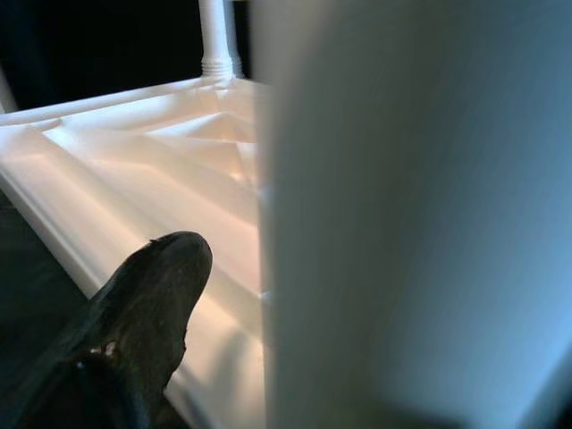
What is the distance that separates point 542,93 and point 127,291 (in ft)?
0.39

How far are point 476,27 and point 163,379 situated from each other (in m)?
0.09

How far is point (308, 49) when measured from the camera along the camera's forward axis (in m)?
0.10

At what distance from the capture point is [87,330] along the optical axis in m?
0.06

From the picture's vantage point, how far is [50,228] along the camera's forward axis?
221mm

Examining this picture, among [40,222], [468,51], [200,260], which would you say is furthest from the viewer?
[40,222]

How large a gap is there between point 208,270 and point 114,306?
4.0cm

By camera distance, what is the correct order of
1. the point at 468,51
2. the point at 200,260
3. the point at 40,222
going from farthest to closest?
1. the point at 40,222
2. the point at 200,260
3. the point at 468,51

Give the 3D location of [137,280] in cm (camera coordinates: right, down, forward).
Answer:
(-2.9, 1.4, 7.0)

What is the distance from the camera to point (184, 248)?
0.09 m

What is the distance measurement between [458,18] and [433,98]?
0.55 inches

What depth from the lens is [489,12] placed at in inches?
2.46

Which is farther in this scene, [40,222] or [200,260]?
[40,222]

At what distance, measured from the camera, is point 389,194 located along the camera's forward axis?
7.9cm

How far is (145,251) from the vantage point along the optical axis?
0.08m

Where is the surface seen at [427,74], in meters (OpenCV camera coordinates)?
(0.026, -0.025, 0.067)

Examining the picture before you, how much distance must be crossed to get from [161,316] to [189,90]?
44.2 centimetres

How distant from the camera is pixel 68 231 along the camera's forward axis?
219mm

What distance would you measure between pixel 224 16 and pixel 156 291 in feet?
1.64

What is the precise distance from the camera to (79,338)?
0.198 feet

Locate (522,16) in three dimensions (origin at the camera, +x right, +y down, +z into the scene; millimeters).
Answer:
(42, -34, 64)

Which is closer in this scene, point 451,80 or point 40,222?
point 451,80
